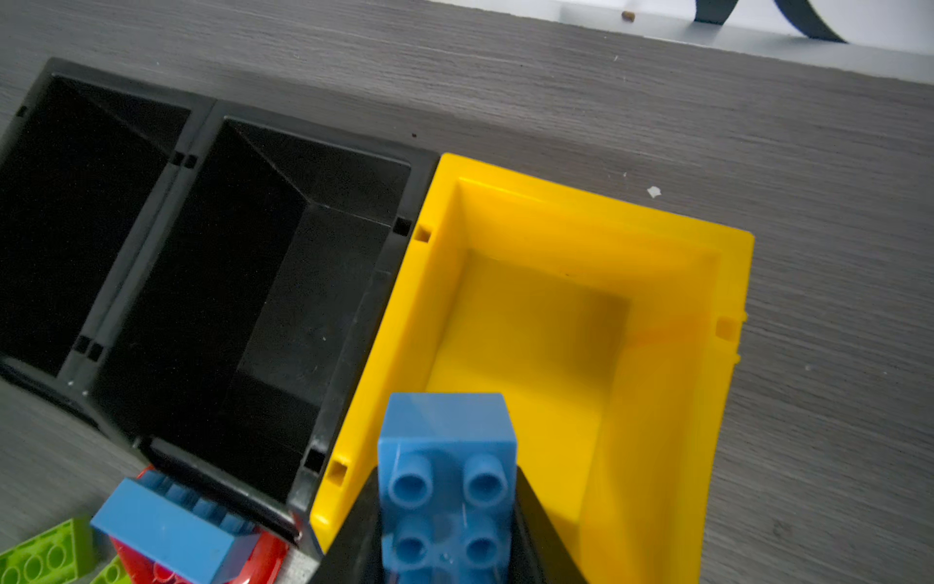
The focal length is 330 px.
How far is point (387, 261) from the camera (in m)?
0.131
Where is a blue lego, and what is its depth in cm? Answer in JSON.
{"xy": [445, 451], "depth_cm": 7.0}
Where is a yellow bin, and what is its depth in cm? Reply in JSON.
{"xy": [569, 299], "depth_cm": 19.3}
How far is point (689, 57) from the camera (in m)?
0.229
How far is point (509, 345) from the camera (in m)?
0.192
